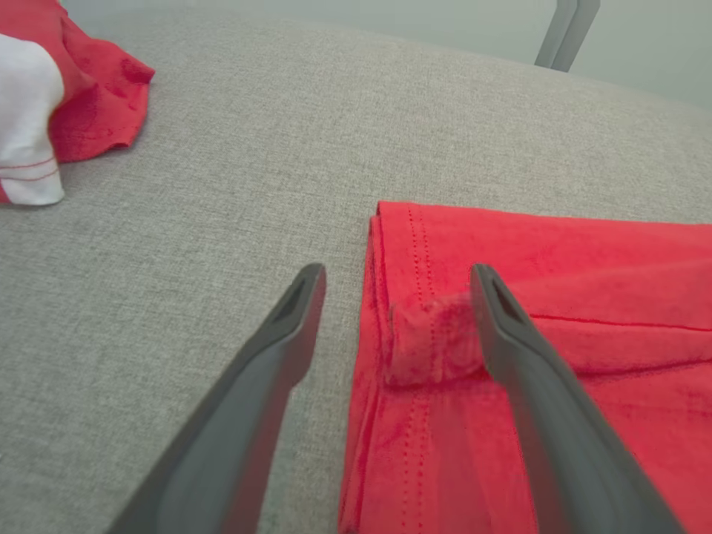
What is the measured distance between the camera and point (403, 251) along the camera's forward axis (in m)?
0.141

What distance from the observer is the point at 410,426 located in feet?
0.364

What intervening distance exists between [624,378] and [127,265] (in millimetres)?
193

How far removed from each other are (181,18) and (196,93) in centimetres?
16.2

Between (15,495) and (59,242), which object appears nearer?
(15,495)

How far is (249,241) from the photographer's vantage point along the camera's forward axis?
15.9cm

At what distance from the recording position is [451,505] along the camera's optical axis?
10.0 cm

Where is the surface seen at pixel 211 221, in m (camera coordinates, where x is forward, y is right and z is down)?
(0.164, -0.064, -0.020)

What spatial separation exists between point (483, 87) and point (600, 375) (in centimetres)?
23.4

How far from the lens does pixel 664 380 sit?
0.119 m

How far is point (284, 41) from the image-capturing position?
0.297 m

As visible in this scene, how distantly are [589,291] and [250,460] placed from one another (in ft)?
0.367

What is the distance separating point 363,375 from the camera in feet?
0.402

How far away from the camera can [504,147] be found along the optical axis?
0.703 ft

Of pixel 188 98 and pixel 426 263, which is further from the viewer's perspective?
pixel 188 98

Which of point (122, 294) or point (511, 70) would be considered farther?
point (511, 70)

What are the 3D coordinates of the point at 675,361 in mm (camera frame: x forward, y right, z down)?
(118, 115, 34)

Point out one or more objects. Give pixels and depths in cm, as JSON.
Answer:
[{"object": "red cloth", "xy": [617, 320], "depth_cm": 11.3}]
